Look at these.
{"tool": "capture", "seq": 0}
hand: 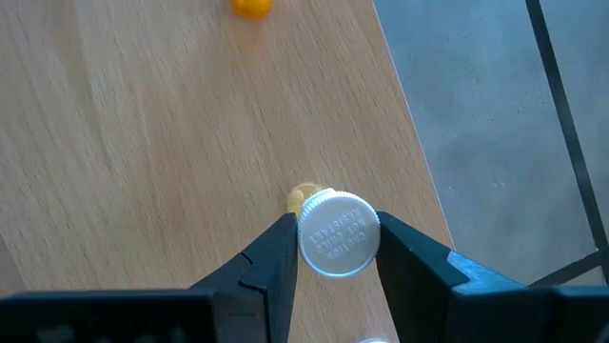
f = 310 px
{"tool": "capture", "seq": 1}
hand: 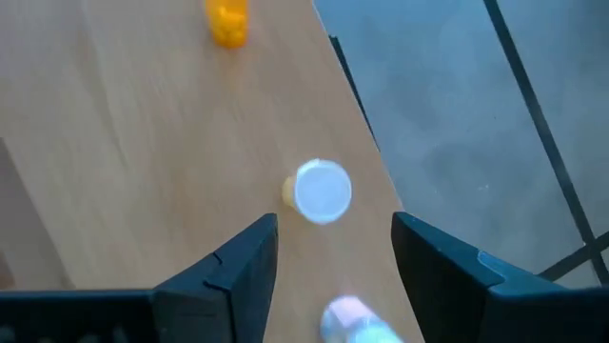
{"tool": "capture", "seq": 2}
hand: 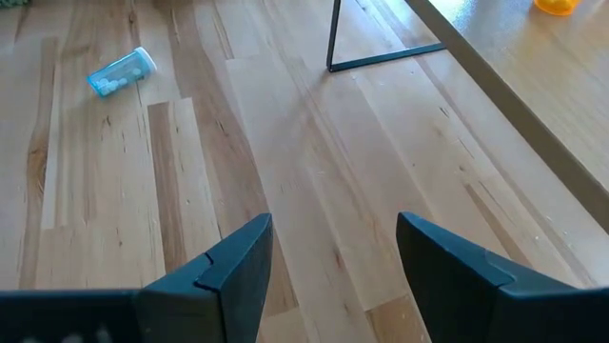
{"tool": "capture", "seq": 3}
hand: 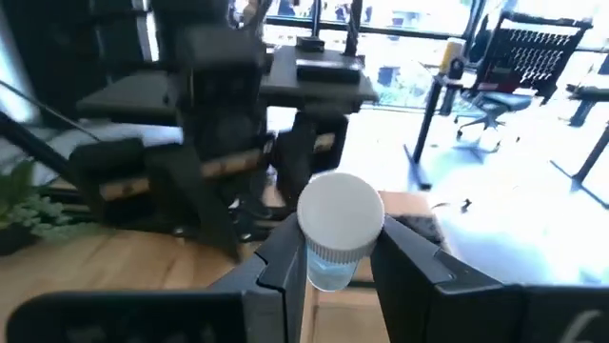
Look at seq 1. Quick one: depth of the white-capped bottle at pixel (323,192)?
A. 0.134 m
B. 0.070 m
A
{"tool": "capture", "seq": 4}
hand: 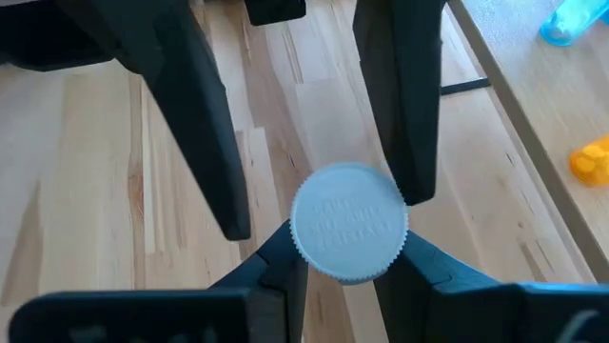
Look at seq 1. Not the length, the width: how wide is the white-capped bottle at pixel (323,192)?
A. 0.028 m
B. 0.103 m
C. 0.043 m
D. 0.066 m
A
